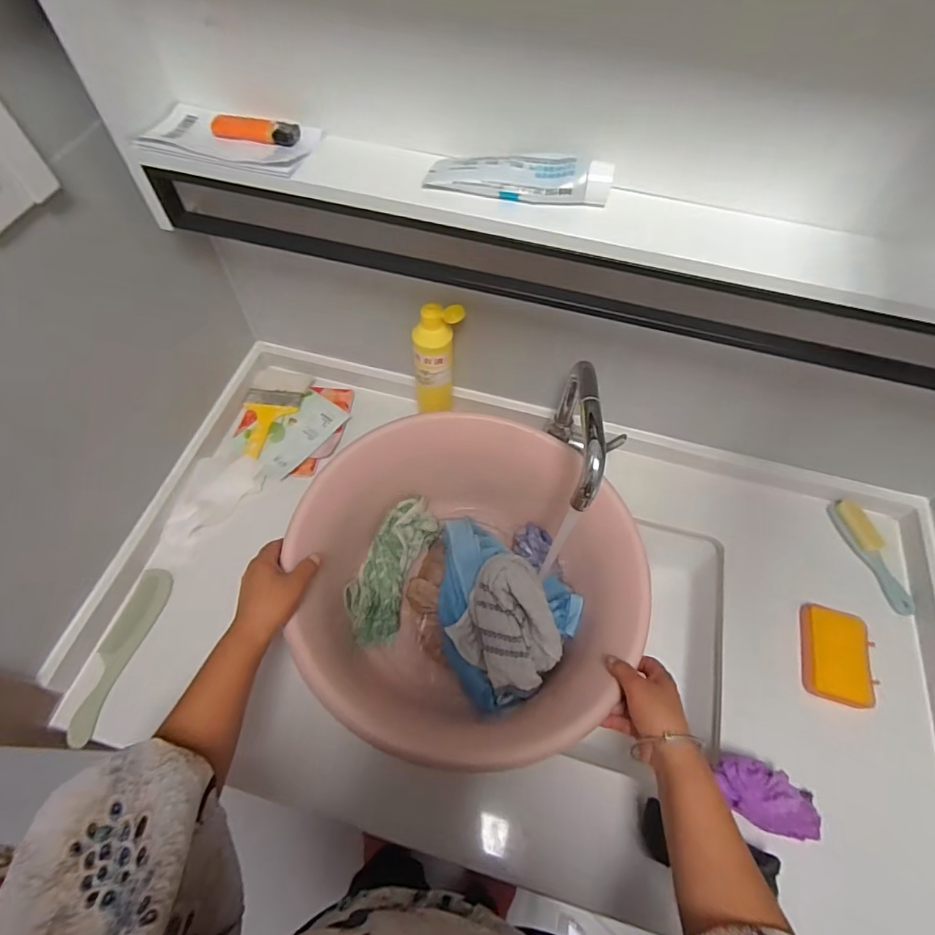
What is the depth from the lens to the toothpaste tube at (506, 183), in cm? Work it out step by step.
Opposite edges: (425, 176), (613, 181)
Actual size across the line of sight ≈ 16.7 cm
Size in pixels = sqrt((613 - 425)^2 + (181 - 176)^2) = 188 px
Focal length ≈ 510 px
Distance = focal length * actual size / size in pixels = 510 * 16.7 / 188 = 45.3 cm
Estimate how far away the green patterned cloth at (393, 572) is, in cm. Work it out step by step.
Opposite edges: (422, 498), (359, 643)
Actual size across the line of sight ≈ 23.1 cm
Size in pixels = sqrt((422 - 359)^2 + (643 - 498)^2) = 158 px
Distance = focal length * actual size / size in pixels = 510 * 23.1 / 158 = 74.6 cm
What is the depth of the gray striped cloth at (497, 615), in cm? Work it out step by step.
Opposite edges: (476, 576), (560, 660)
Actual size across the line of sight ≈ 14.9 cm
Size in pixels = sqrt((560 - 476)^2 + (660 - 576)^2) = 119 px
Distance = focal length * actual size / size in pixels = 510 * 14.9 / 119 = 63.9 cm
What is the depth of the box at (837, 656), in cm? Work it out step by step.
Opposite edges: (837, 610), (837, 703)
Actual size across the line of sight ≈ 12.0 cm
Size in pixels = 703 - 610 = 93 px
Distance = focal length * actual size / size in pixels = 510 * 12.0 / 93 = 65.8 cm
